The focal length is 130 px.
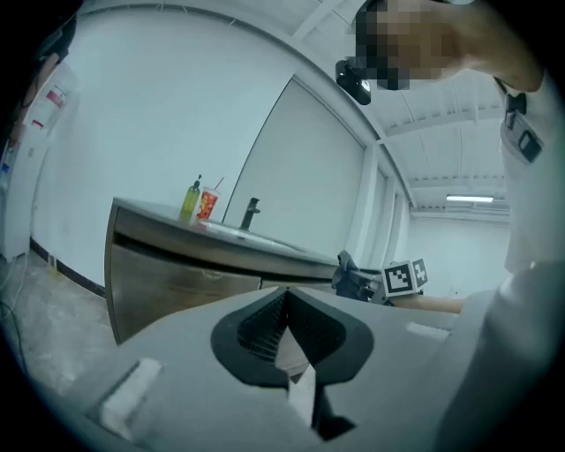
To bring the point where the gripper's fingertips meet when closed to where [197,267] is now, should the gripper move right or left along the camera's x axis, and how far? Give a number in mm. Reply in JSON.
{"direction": "left", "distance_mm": 192}

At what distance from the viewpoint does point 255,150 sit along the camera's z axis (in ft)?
3.356

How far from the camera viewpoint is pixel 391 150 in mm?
1707

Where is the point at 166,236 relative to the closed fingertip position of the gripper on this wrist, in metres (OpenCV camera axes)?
(-0.222, -0.028, 0.087)

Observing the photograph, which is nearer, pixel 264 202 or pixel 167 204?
pixel 167 204

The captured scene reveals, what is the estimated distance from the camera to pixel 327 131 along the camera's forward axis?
1365 millimetres

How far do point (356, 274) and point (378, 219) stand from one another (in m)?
2.384

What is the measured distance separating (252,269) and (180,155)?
77.4 centimetres

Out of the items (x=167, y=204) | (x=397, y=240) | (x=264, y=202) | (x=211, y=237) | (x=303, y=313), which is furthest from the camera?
(x=397, y=240)

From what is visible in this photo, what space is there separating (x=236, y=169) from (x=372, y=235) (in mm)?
2333

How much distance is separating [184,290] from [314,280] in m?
0.362

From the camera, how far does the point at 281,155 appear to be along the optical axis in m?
1.129

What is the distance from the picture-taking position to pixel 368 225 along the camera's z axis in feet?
5.369

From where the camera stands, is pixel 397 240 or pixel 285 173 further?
pixel 397 240

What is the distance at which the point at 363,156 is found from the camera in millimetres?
1773

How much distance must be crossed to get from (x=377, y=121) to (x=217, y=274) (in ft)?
8.137

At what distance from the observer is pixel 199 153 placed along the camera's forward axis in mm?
654

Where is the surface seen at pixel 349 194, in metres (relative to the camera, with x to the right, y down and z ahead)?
(0.860, -0.365, 1.620)

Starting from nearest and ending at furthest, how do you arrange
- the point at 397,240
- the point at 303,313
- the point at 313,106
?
the point at 303,313 → the point at 313,106 → the point at 397,240

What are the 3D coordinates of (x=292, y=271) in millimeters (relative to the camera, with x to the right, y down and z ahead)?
(25, 133, 346)

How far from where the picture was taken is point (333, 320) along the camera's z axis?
61mm

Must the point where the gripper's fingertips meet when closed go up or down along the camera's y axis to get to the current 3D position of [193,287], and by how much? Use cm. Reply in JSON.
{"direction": "down", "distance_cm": 9.3}

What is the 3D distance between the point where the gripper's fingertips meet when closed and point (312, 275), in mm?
310

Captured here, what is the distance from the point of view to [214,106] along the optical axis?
2.111ft

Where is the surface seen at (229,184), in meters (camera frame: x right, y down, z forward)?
(-0.331, -0.235, 0.762)

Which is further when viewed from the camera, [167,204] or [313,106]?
[313,106]

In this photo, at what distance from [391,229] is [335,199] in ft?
7.194
